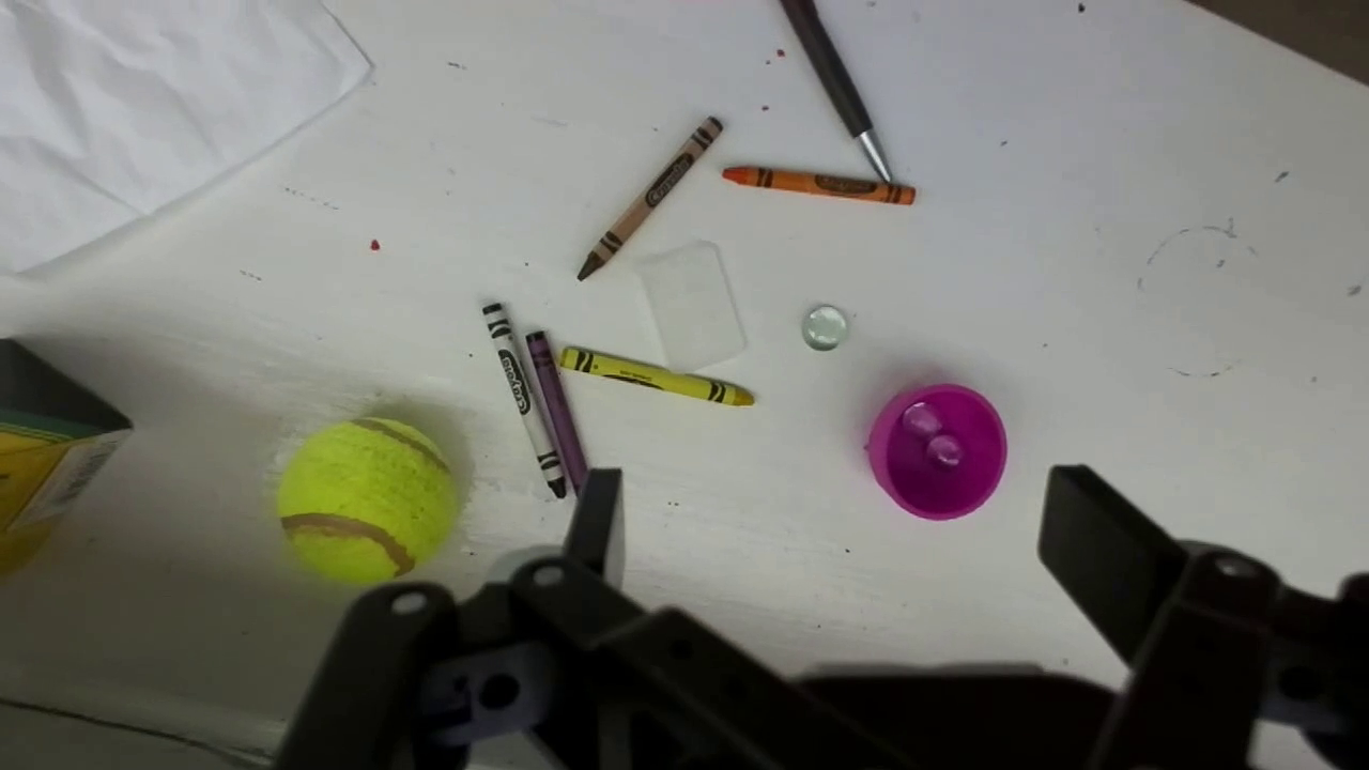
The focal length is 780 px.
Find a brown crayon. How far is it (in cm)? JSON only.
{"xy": [710, 126], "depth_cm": 34.4}
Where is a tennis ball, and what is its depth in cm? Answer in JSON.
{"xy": [368, 490], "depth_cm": 27.9}
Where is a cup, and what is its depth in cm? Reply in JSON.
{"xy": [938, 490], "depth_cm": 36.3}
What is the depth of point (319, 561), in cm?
28.6
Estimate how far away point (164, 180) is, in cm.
31.3
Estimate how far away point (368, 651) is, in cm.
9.7
